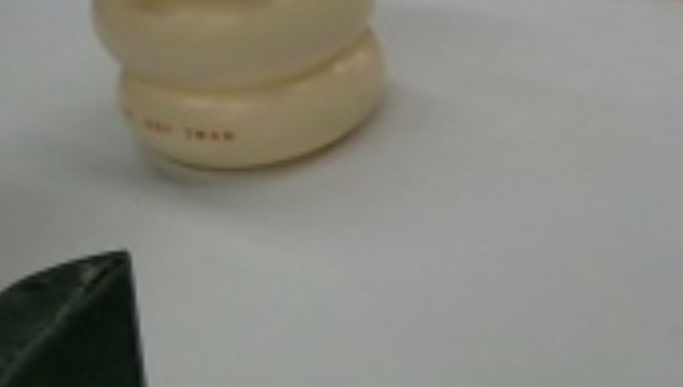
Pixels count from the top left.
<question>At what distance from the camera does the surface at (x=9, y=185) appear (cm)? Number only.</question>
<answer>33.9</answer>
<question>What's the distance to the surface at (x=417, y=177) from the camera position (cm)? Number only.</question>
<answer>30.5</answer>
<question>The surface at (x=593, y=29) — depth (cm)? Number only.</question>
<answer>38.8</answer>
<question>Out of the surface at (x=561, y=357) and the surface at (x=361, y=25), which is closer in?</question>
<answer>surface at (x=561, y=357)</answer>
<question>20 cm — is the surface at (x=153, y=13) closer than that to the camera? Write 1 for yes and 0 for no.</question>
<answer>0</answer>
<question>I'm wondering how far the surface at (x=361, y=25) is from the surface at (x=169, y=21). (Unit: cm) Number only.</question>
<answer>6.9</answer>
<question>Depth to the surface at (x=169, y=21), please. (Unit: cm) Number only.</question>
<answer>28.9</answer>
